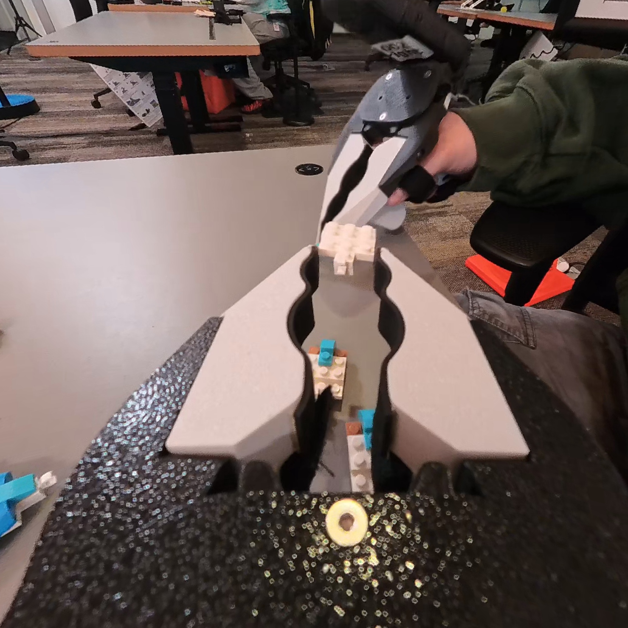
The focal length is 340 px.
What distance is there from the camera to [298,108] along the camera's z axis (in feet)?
8.14

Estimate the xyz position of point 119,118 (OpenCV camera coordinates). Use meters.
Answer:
(-1.448, -1.493, 2.595)

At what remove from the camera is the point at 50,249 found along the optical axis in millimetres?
306

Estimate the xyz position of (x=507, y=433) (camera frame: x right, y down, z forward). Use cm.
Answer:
(3.8, 2.3, 6.5)

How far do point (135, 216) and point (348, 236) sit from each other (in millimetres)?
276

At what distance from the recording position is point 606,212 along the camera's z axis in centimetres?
30.6

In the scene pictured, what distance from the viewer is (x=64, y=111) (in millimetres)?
2714

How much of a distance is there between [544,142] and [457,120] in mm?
82

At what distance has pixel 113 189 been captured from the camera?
0.38m

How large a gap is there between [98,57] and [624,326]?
5.462ft

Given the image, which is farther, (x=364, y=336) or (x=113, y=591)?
(x=364, y=336)

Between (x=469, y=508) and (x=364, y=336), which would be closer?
(x=469, y=508)

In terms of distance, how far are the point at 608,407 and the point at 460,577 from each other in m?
0.34

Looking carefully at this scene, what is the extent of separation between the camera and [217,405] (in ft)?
0.25

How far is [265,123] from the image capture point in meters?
2.52

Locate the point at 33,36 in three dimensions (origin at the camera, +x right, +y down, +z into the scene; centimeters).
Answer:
(-367.7, -370.6, 456.2)

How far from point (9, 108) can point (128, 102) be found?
108.6 cm

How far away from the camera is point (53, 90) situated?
3.12 metres

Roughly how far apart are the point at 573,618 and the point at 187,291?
26.3 centimetres

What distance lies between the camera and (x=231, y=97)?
2797mm
